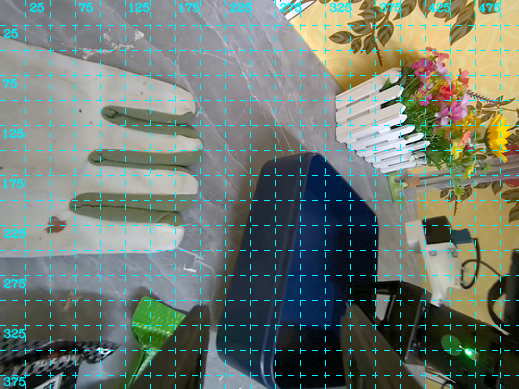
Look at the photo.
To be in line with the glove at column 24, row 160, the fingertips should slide 15.7 centimeters left.
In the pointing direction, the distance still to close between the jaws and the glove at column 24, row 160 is 8.6 centimeters.
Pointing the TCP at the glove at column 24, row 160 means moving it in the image up.
